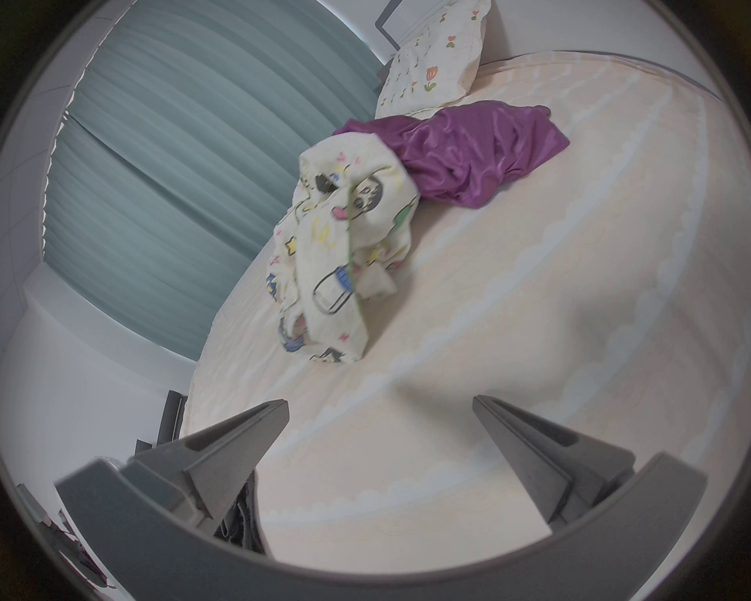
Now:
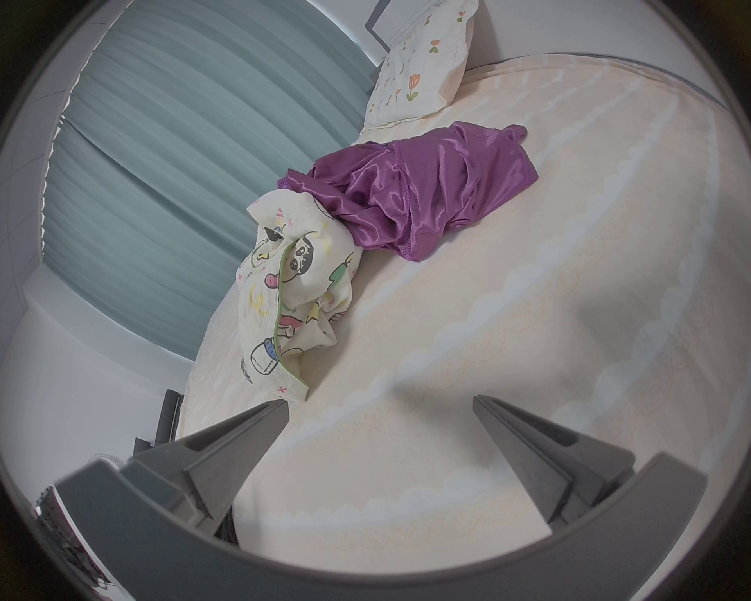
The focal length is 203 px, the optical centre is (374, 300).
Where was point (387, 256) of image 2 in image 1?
[442, 207]
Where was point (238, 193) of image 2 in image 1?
[245, 188]
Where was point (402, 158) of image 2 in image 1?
[455, 120]
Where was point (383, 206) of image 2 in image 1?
[443, 157]
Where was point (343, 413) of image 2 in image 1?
[422, 355]
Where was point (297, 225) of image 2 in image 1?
[367, 161]
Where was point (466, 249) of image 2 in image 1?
[522, 194]
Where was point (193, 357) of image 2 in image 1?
[197, 356]
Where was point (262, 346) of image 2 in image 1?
[332, 277]
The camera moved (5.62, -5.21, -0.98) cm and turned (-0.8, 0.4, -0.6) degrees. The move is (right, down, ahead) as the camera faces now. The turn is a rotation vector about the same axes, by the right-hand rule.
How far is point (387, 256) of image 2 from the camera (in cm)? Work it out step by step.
In image 1: (442, 207)
Lens distortion: too large to triangulate
Estimated depth ≈ 20.9 cm
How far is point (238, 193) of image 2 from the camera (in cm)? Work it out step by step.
In image 1: (245, 188)
Lens distortion: too large to triangulate
Estimated depth ≈ 109.3 cm
